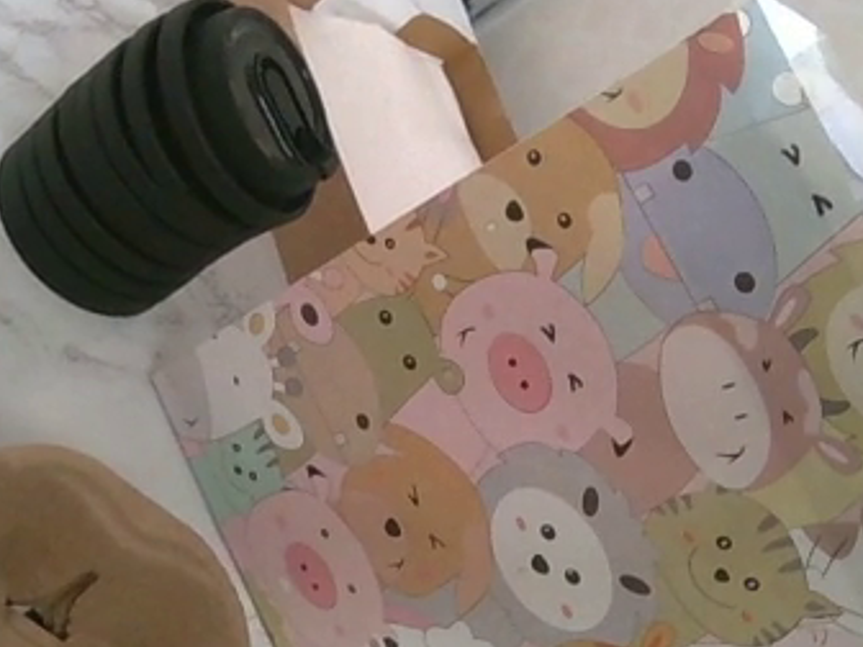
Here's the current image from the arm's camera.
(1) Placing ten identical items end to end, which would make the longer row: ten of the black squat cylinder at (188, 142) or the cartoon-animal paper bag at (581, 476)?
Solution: the cartoon-animal paper bag
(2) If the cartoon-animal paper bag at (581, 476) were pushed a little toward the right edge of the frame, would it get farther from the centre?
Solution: yes
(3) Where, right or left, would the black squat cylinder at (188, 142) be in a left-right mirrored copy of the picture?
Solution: right
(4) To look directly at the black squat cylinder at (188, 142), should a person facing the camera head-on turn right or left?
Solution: right
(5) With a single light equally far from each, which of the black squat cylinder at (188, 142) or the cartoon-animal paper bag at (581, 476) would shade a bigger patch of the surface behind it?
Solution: the cartoon-animal paper bag
